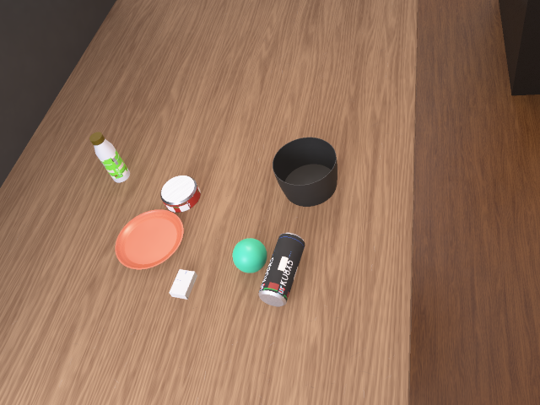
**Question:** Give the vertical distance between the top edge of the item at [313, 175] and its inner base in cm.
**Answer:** 7.5cm

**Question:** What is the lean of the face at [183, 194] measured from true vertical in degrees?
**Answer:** 89 degrees

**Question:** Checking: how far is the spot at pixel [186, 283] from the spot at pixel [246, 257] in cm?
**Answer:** 13.9cm

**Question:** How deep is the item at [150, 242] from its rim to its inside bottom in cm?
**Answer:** 0.9cm

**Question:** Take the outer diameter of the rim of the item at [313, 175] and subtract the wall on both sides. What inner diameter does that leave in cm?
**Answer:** 12.9cm

